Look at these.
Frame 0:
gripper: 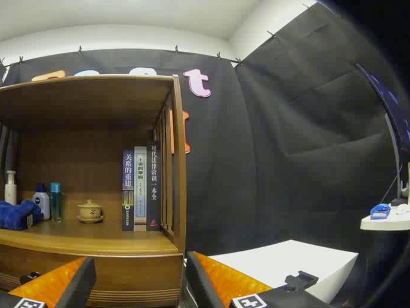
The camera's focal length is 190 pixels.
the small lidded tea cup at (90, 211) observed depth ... 50.2 cm
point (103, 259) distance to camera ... 25.1 cm
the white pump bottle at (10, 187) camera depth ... 39.0 cm
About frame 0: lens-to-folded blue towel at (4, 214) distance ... 24.5 cm
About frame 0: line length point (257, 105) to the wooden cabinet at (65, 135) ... 119.3 cm
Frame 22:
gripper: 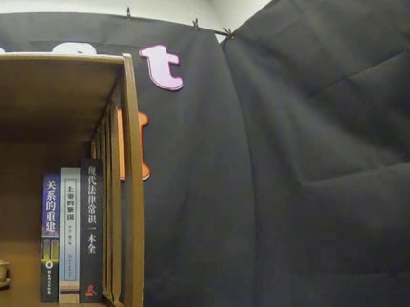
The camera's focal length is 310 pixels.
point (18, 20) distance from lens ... 115.9 cm
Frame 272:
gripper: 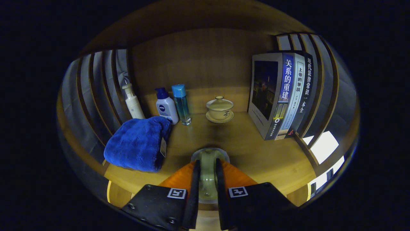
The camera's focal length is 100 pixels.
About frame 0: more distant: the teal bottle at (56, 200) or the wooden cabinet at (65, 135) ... the wooden cabinet
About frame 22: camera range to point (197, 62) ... 143.6 cm
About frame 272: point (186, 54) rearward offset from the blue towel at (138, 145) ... 9.6 cm
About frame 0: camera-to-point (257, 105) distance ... 131.9 cm
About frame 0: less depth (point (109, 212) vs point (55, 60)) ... point (109, 212)
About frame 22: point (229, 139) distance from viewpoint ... 131.7 cm
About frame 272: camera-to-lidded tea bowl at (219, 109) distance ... 30.2 cm
